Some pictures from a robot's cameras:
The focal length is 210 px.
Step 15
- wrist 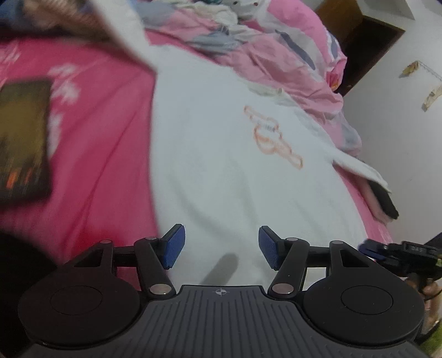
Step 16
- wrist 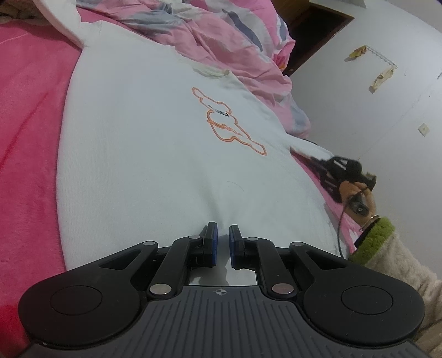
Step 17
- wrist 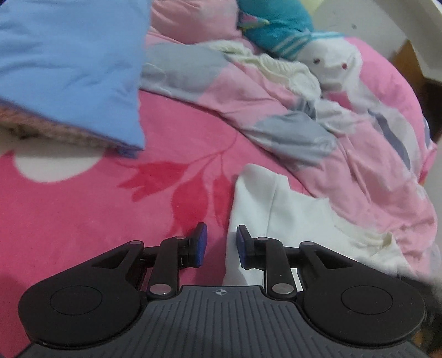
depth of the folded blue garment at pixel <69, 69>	106 millimetres.
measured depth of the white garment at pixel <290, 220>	198 millimetres.
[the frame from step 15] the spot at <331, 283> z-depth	61 millimetres.
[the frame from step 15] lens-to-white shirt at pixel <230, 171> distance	258 millimetres.
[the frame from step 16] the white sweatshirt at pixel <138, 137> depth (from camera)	158 millimetres.
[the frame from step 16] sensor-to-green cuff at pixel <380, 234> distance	321 millimetres.
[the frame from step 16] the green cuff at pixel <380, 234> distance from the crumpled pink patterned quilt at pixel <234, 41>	687 millimetres.
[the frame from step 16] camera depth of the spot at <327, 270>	66 millimetres.
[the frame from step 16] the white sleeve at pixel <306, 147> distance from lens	664 millimetres.
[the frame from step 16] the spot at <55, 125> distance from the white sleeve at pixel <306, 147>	694 millimetres.
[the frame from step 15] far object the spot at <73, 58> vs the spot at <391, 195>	The spot at <391, 195>.
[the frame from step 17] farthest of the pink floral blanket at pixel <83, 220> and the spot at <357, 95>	The spot at <357, 95>.
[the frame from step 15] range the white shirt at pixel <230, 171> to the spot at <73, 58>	303 millimetres.
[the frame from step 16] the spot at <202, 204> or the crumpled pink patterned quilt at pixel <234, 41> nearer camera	The spot at <202, 204>.
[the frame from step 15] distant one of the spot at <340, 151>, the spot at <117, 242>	The spot at <340, 151>.
